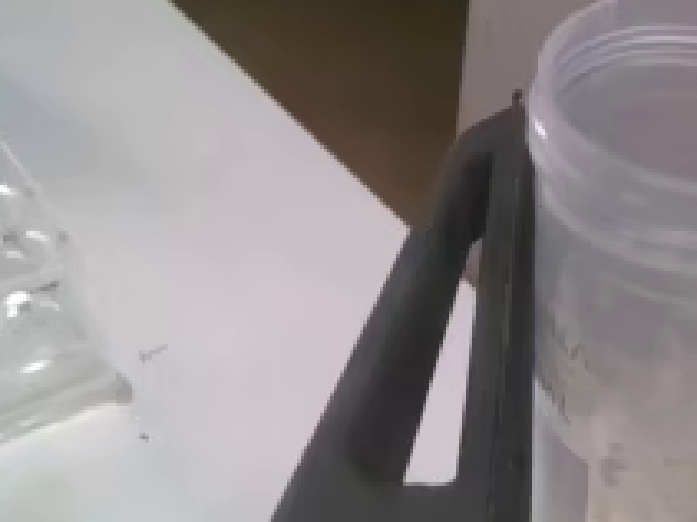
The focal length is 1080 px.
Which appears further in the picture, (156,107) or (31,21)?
(31,21)

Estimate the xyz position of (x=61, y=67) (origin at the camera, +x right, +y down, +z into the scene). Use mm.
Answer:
(-169, -119, 700)

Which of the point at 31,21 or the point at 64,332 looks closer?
the point at 64,332

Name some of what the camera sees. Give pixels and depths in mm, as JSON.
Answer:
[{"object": "tube", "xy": [688, 341], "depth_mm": 100}]

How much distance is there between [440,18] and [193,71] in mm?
1734

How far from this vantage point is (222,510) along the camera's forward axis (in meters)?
0.45

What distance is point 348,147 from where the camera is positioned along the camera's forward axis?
1.99 metres

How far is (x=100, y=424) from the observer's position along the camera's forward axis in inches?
18.93

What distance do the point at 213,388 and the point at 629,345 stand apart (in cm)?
40.4

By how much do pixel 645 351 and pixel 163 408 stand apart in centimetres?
40.2

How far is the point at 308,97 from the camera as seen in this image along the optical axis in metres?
2.11

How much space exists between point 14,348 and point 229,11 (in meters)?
2.00

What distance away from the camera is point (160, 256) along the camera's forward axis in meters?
0.56

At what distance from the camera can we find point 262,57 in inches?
87.71

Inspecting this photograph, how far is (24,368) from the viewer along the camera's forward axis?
46.8 cm

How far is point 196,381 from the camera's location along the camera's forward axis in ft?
1.64

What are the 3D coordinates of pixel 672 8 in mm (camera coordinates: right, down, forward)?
(35, -28, 112)
